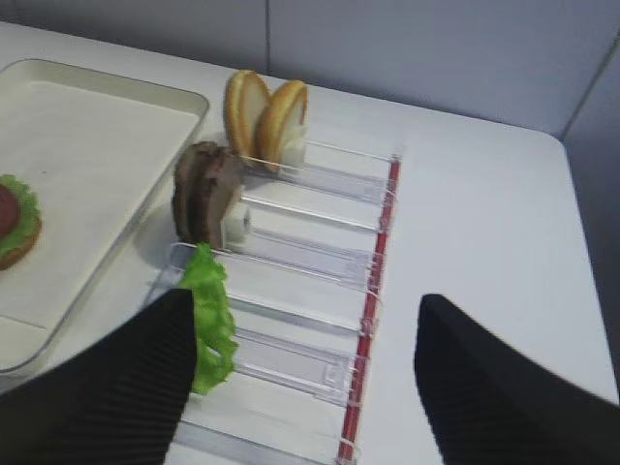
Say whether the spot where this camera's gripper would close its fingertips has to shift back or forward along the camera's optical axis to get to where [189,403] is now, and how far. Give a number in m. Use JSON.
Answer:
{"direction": "forward", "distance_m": 0.223}

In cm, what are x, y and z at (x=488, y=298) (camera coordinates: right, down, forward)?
(15.9, 7.3, 42.9)

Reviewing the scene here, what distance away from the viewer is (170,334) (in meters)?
0.101

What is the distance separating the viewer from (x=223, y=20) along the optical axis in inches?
24.74

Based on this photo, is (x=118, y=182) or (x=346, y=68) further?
(x=346, y=68)

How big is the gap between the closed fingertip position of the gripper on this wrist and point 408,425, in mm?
267

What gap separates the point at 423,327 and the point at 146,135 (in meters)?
0.493

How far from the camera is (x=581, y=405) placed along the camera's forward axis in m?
0.070

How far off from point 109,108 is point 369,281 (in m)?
0.376

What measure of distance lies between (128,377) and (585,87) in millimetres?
623

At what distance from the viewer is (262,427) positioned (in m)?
0.338

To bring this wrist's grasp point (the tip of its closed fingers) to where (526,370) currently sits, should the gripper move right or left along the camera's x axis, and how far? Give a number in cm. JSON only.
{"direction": "right", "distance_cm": 3.7}

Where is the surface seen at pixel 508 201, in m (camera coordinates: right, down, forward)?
(0.213, -0.018, 0.518)

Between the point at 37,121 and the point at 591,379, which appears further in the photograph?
the point at 37,121

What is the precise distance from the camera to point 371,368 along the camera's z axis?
1.229 feet

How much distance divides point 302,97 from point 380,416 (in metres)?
0.297

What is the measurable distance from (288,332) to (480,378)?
1.043 ft

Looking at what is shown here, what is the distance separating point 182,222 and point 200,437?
0.161 meters

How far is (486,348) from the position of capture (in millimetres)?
90

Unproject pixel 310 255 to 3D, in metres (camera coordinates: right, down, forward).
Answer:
(-0.002, 0.035, 0.446)

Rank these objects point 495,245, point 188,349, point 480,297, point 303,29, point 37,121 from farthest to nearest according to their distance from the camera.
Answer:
point 303,29, point 37,121, point 495,245, point 480,297, point 188,349

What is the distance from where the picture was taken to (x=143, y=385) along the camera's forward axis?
8.7cm

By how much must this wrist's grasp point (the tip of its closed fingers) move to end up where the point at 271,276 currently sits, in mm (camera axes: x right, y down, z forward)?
(-36, 28, 303)

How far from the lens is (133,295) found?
401 mm

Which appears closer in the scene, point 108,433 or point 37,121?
point 108,433

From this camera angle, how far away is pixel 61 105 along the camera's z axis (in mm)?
565

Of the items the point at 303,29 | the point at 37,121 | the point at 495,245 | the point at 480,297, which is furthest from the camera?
the point at 303,29
